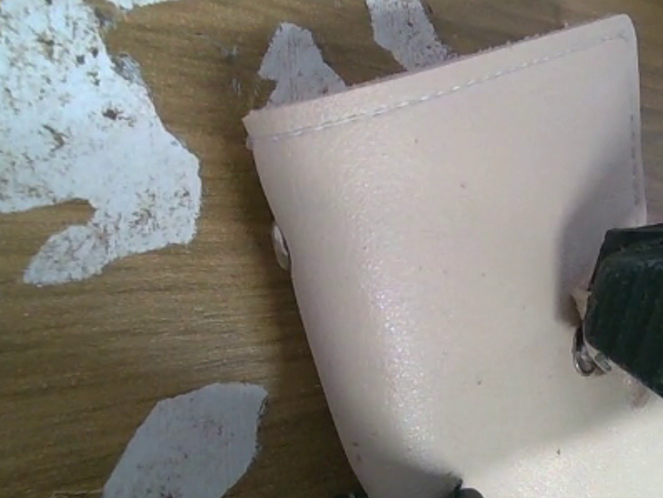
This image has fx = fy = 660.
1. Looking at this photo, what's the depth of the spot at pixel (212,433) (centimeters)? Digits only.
8.3
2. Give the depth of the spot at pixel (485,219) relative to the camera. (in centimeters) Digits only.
9.1
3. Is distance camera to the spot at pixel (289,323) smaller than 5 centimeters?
No.
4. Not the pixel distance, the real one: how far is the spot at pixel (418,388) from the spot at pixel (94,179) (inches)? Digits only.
1.8
